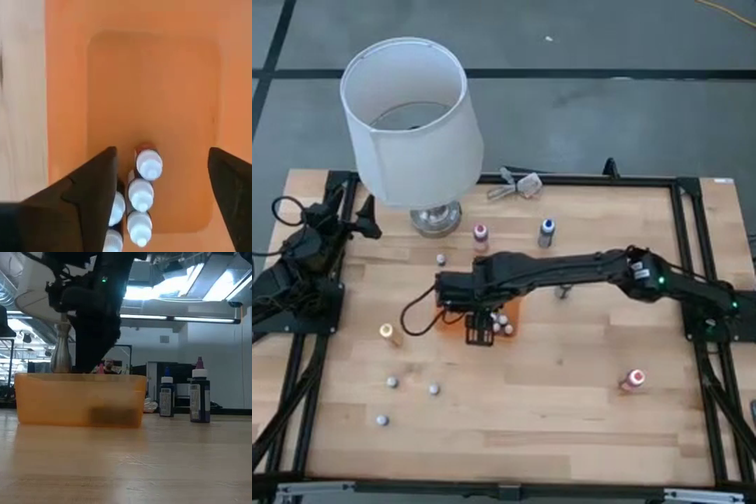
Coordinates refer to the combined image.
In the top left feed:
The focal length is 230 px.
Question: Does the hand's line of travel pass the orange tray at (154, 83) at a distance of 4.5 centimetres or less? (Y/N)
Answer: Y.

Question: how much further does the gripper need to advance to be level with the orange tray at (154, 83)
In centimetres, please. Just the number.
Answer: 8.5

